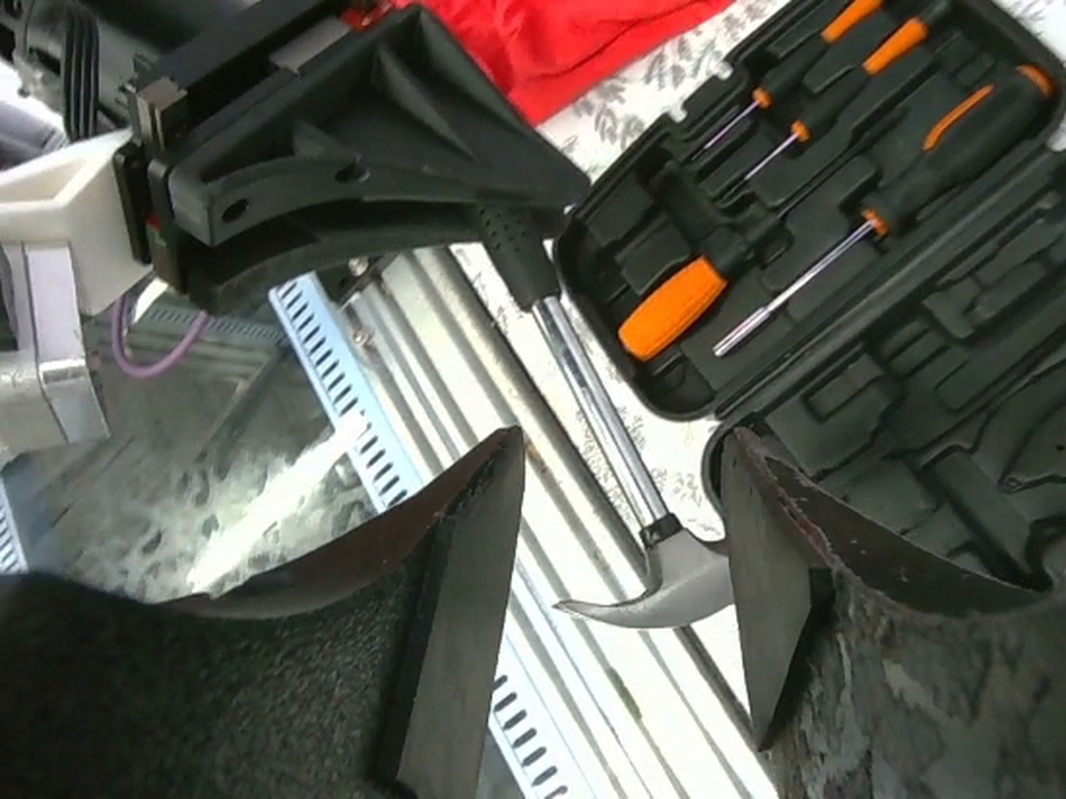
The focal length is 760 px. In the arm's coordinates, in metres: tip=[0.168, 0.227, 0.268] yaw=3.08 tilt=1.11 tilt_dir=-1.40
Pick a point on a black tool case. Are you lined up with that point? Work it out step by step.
Black tool case: pixel (1003, 381)
Going straight down, the gripper lands at: (836, 464)
Offset right in the image: about 0.078 m
Offset up in the image: about 0.037 m
Image right, in the arm's axes = (cos(yaw), sin(yaw)) = (cos(3.08), sin(3.08)) = (-0.998, 0.062)
Image up, in the arm's axes = (-sin(yaw), cos(yaw)) = (-0.062, -0.998)
Move = offset right * image right + offset up * image up = 0.078 * (-0.998, 0.062) + 0.037 * (-0.062, -0.998) = (-0.080, -0.032) m
New position = tip + move = (0.168, 0.227) + (-0.080, -0.032) = (0.088, 0.195) m
Distance to move = sqrt((-0.080)^2 + (-0.032)^2) = 0.086 m
Lined up (within 0.02 m)? 0.086 >= 0.02, so no
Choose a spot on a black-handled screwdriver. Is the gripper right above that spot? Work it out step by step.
Black-handled screwdriver: pixel (991, 121)
Going straight down, the gripper lands at: (836, 464)
Offset right in the image: about 0.082 m
Offset up in the image: about 0.154 m
Image right, in the arm's axes = (cos(yaw), sin(yaw)) = (cos(3.08), sin(3.08)) = (-0.998, 0.062)
Image up, in the arm's axes = (-sin(yaw), cos(yaw)) = (-0.062, -0.998)
Move = offset right * image right + offset up * image up = 0.082 * (-0.998, 0.062) + 0.154 * (-0.062, -0.998) = (-0.091, -0.149) m
New position = tip + move = (0.168, 0.227) + (-0.091, -0.149) = (0.077, 0.078) m
Distance to move = sqrt((-0.091)^2 + (-0.149)^2) = 0.175 m
Lined up (within 0.02 m)? 0.175 >= 0.02, so no
